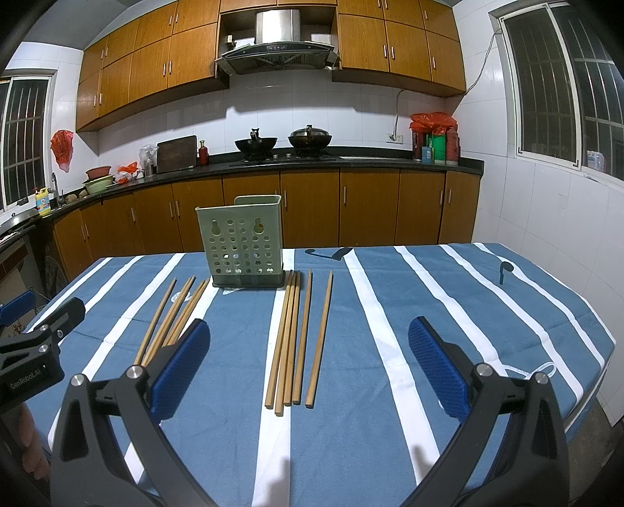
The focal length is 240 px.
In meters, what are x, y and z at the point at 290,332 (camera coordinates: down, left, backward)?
(0.100, 0.025, -0.295)

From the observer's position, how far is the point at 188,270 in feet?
1.49

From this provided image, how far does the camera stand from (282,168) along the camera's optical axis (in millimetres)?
1432

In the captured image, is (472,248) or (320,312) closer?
(320,312)

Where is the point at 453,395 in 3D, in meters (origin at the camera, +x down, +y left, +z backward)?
(0.051, -0.051, -0.064)

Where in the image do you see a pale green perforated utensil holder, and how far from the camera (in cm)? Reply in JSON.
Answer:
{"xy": [241, 243], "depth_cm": 36.6}

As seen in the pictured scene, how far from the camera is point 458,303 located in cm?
33.3

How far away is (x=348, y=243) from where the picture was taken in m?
1.68

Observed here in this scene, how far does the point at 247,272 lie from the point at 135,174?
2211 millimetres

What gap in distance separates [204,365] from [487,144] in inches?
82.70

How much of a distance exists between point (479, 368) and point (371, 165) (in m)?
1.56

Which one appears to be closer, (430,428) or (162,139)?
(430,428)

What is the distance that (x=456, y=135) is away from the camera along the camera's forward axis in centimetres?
163.5

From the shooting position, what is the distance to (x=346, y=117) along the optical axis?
71.09 inches

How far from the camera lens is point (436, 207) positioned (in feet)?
5.20

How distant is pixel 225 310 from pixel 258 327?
6.8 cm

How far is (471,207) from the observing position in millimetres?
1597

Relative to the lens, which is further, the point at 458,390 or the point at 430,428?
the point at 430,428
